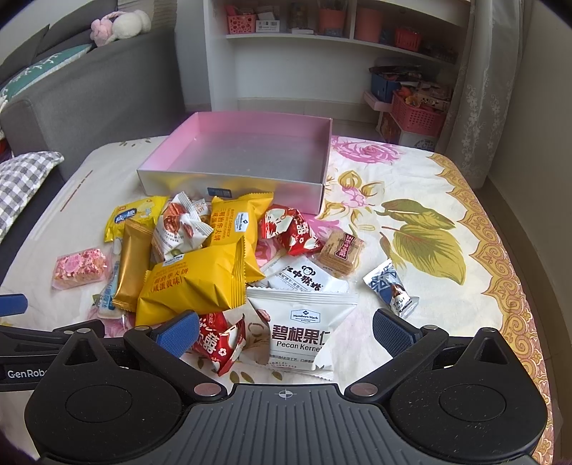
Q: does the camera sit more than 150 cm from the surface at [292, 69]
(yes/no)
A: No
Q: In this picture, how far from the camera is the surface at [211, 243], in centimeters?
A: ~24.3 cm
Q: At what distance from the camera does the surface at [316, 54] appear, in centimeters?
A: ~97.9 cm
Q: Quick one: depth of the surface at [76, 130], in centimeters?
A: ~45.8 cm
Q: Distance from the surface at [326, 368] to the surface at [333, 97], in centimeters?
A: ~127.9 cm
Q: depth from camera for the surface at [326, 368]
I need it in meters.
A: ~0.206 m
